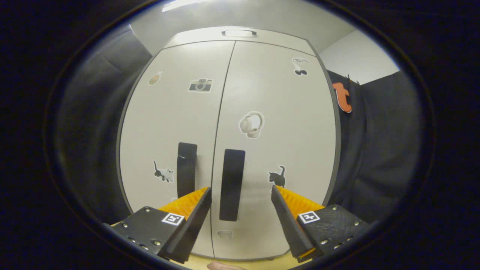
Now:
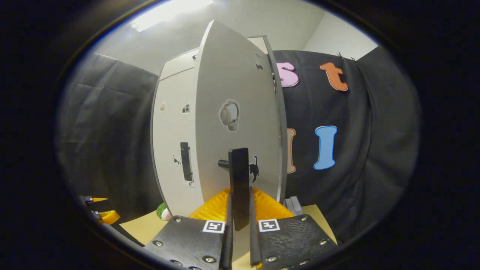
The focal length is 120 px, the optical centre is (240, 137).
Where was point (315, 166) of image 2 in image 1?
hidden
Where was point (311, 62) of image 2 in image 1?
hidden
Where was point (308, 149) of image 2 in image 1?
hidden
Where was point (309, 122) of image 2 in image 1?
hidden
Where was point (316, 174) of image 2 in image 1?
hidden
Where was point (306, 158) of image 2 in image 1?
hidden
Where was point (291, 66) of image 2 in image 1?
hidden
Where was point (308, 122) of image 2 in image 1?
hidden
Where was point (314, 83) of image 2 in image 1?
hidden
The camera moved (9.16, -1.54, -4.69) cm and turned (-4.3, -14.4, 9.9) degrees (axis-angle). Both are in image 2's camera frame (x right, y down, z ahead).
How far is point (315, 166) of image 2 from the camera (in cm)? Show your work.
In image 1: hidden, so can't triangulate
Depth by eye ~ 61.7 cm
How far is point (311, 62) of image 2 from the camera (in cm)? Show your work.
In image 1: hidden, so can't triangulate
Depth by eye ~ 54.4 cm
